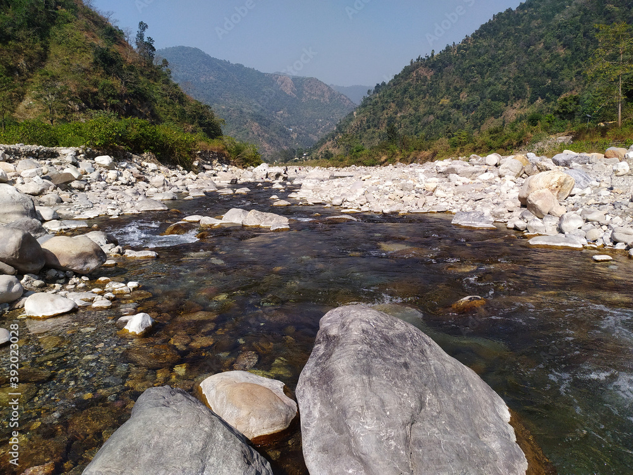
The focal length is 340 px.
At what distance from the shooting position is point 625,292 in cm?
499

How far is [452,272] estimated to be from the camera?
610cm

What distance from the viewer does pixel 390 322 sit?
9.78 feet

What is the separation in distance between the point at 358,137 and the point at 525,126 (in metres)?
49.2

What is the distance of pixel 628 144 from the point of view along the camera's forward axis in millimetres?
15742

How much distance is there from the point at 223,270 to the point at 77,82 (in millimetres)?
29004

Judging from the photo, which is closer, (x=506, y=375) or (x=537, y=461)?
(x=537, y=461)

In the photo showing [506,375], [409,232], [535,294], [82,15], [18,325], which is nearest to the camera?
[506,375]

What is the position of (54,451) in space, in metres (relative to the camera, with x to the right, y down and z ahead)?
(-1.80, 1.46, 2.35)

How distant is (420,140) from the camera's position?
4000cm

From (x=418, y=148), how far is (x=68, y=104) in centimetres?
3264

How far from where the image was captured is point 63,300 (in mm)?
4352

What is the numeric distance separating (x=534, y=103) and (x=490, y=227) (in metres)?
59.9

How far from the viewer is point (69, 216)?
9.98 m

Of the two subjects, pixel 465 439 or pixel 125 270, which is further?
pixel 125 270

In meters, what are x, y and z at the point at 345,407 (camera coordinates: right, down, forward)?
(0.19, 1.11, 2.24)

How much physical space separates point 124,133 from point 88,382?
20.0m

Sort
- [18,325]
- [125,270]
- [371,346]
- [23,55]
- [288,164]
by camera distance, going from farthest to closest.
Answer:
[288,164], [23,55], [125,270], [18,325], [371,346]

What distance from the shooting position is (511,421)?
2.64 meters

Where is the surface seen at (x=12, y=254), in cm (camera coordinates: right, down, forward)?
(-408, 23, 460)

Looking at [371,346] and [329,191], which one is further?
[329,191]

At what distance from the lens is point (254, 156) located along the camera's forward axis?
36.3 m

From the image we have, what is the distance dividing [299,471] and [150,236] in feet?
25.2
